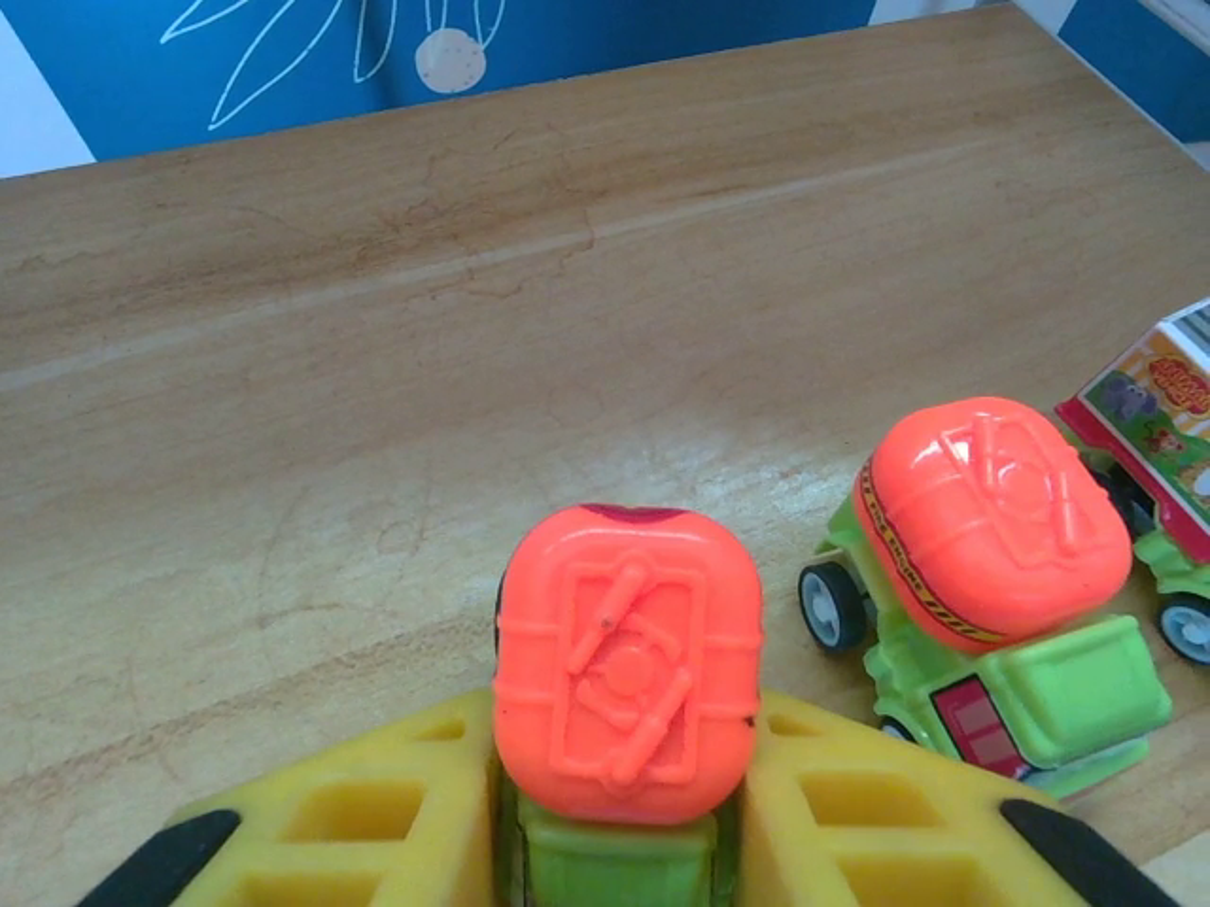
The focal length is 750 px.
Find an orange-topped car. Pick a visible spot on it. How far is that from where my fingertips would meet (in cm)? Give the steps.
Where the fingertips would meet: at (618, 728), depth ≈ 9.4 cm
Orange-topped car: at (976, 543), depth ≈ 8.3 cm
Forward = object depth − fingertip depth = 8.3 − 9.4 = -1.1 cm
Right of the fingertips ≈ 4.0 cm
Down from the fingertips ≈ -2.5 cm
Straight-line distance = √(forward² + right² + down²) = √((-1.1)² + 4.0² + (-2.5)²) = 4.8 cm
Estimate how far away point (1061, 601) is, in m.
0.081
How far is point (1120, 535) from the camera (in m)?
0.085
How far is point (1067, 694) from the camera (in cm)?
8.0
